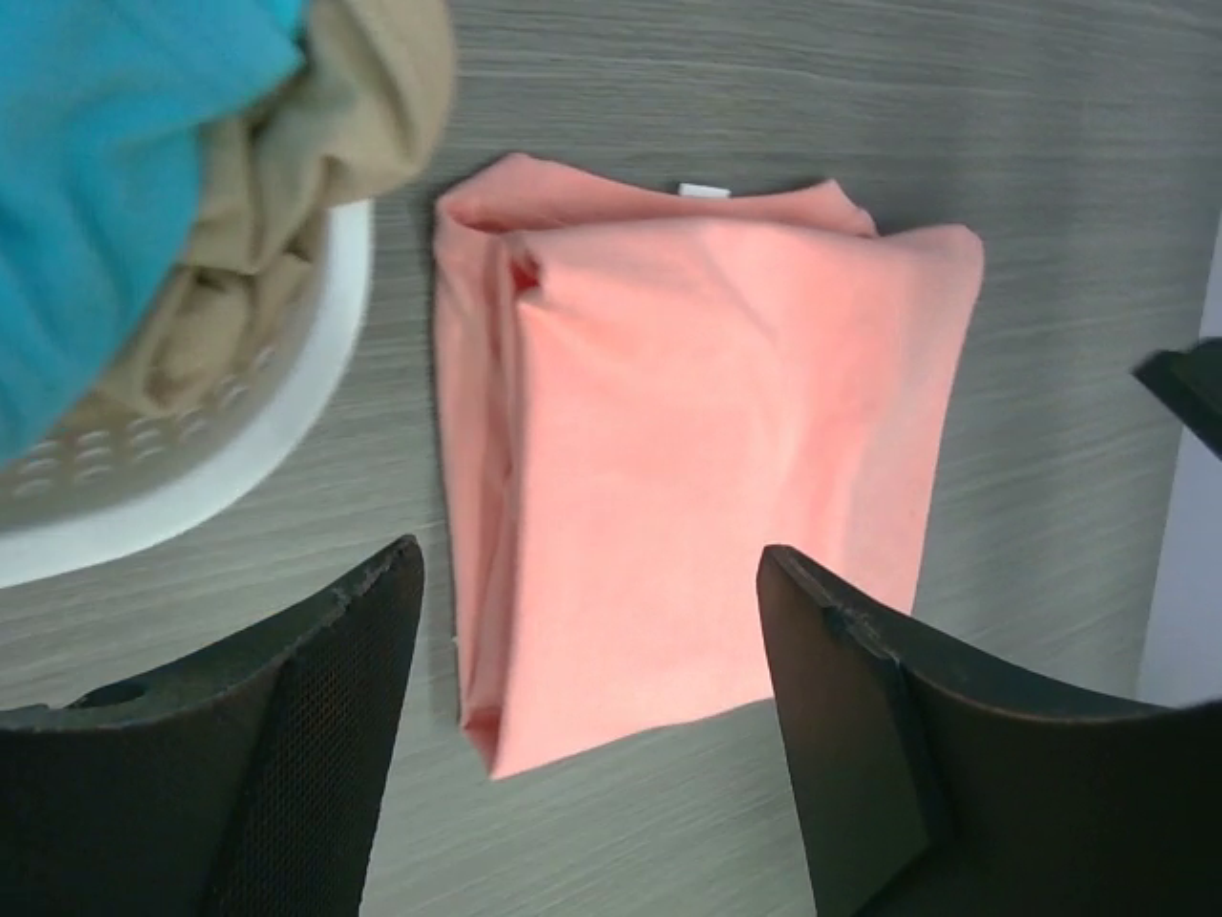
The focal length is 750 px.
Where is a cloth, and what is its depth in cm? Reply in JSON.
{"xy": [684, 383], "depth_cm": 28.8}
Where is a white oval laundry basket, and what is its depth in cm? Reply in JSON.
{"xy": [90, 497], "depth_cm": 15.7}
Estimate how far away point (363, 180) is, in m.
0.155
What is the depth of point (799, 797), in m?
0.120
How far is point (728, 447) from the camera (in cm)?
30.8
